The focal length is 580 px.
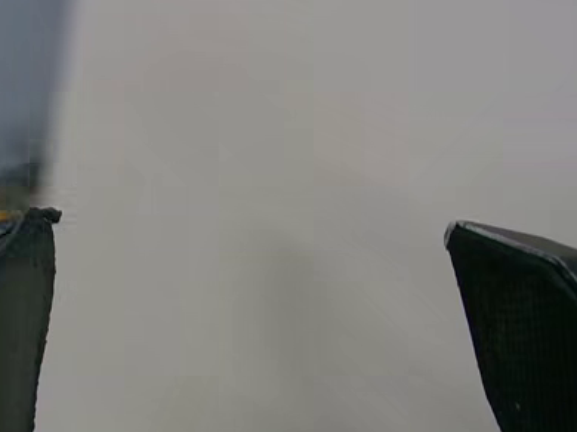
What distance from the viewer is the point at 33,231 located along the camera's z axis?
3.31 inches

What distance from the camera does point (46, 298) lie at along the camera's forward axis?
0.295ft

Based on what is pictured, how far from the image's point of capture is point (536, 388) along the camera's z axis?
3.05 inches

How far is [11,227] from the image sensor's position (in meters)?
0.077

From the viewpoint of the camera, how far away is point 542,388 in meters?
0.076

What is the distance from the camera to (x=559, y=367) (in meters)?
0.072

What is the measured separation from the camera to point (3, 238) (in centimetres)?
7.3
